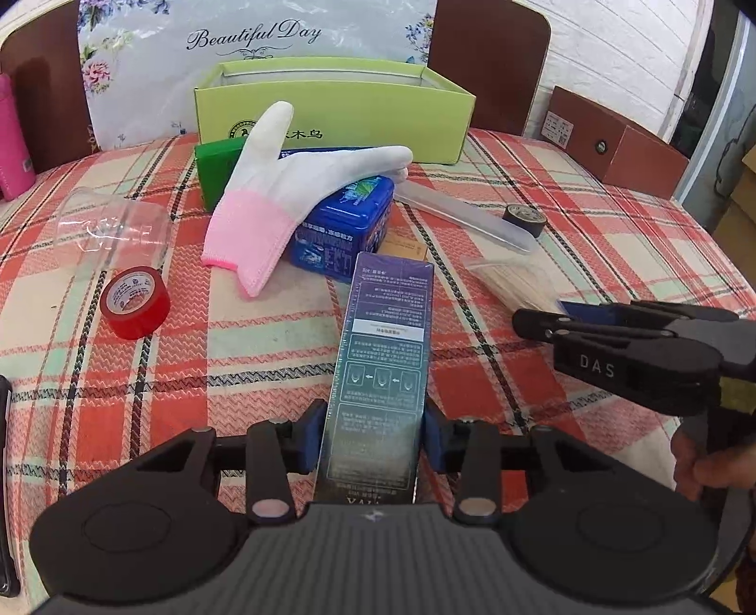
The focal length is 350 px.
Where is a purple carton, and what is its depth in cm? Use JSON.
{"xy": [371, 436], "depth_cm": 12.9}
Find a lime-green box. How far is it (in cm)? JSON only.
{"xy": [347, 101], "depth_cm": 28.4}
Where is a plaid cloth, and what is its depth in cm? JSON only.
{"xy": [229, 362], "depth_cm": 18.0}
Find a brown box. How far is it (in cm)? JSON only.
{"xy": [618, 150], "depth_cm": 39.2}
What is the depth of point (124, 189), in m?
0.27
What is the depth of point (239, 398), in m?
0.17
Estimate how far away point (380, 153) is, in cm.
20.3
